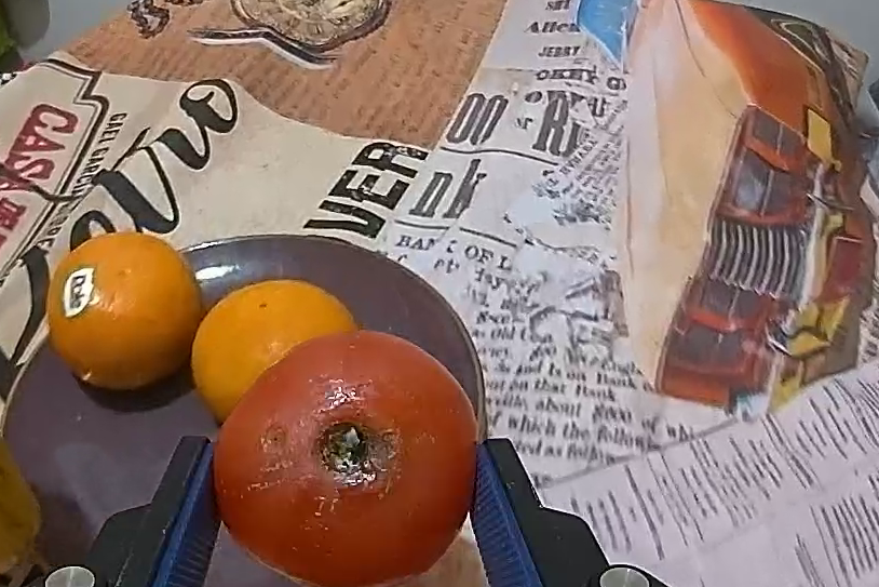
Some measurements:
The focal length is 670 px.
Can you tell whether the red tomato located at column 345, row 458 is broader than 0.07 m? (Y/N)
N
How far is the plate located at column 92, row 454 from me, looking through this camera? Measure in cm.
25.4
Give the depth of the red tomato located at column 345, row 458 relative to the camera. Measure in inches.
4.0
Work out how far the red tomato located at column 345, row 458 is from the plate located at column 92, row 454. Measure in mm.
186
